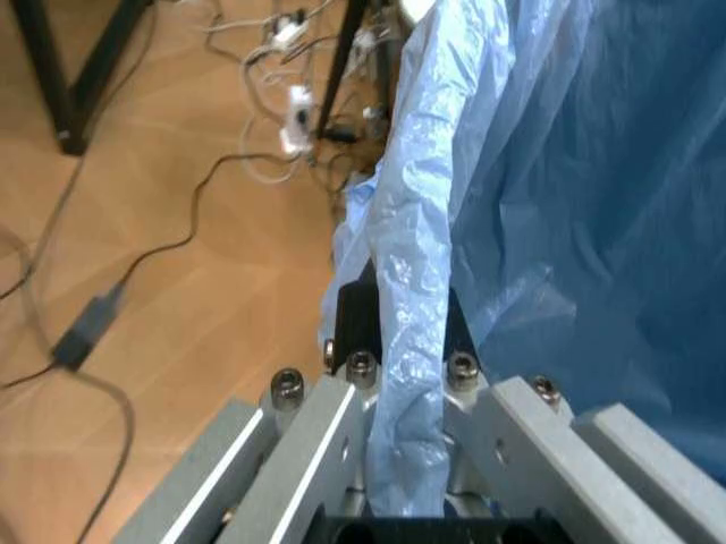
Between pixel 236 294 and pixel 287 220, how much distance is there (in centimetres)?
25.9

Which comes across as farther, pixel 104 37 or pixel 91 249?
pixel 104 37

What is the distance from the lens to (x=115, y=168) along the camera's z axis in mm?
1074

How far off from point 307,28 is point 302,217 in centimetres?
91.5

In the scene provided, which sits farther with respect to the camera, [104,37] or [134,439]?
[104,37]

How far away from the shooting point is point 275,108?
1.40 meters

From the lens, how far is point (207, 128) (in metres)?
1.25

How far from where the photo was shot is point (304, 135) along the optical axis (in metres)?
1.25

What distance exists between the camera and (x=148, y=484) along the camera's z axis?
29.28 inches

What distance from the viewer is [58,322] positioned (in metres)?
0.84

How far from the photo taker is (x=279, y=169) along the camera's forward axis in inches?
49.38

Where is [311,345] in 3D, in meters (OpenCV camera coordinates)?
(-0.136, 0.136, 0.985)

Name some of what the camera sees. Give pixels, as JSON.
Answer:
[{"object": "crinkled blue bag", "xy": [590, 204]}]

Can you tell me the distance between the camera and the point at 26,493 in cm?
68.8

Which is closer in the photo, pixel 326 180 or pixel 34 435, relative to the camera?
pixel 34 435

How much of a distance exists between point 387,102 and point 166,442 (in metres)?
1.11

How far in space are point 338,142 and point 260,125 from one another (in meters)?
0.29

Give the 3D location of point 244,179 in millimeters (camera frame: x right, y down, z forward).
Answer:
(-382, -238, 1189)
